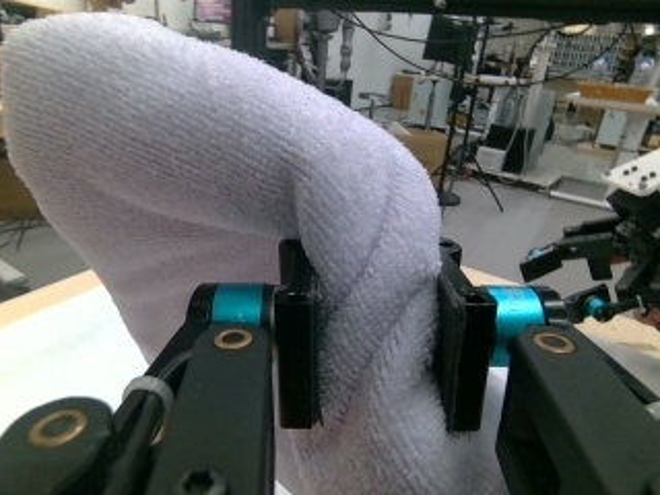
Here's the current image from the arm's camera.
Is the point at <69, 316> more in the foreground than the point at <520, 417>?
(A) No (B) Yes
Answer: (A)
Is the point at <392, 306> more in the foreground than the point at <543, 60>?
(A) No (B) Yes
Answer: (B)
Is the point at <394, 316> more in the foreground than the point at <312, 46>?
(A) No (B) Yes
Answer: (B)
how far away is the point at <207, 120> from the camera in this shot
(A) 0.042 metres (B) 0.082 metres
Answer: (B)
